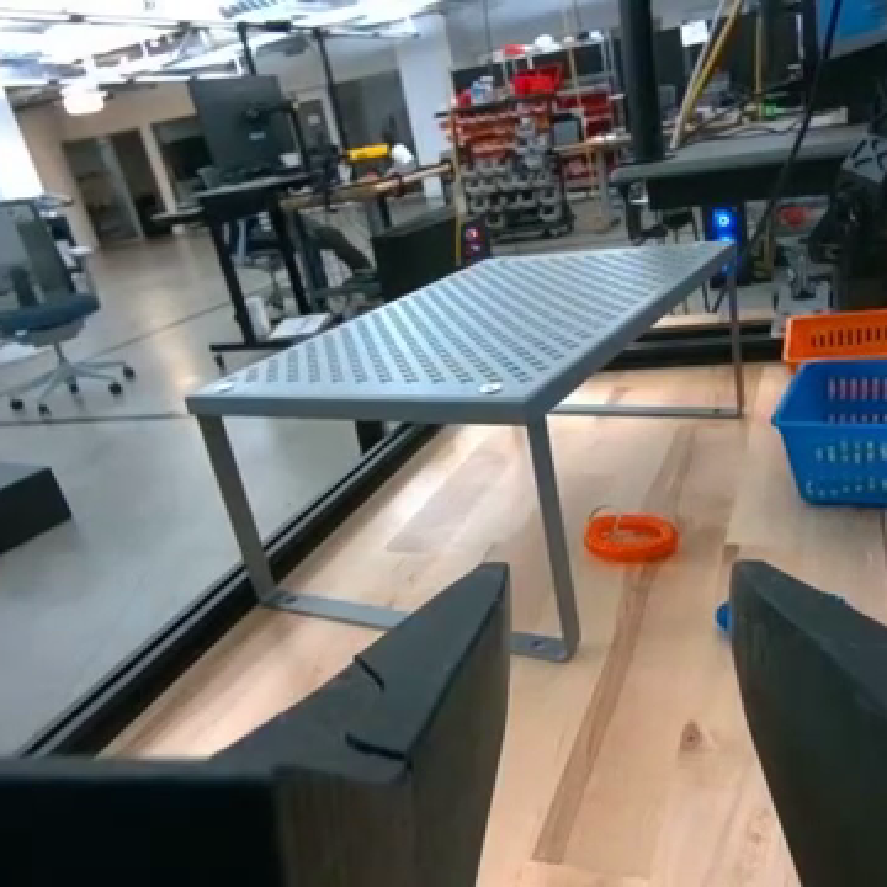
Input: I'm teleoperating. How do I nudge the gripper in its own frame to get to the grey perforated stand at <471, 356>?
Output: Left 52 mm, down 39 mm, forward 305 mm.
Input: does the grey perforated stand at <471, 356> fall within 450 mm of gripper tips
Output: Yes.
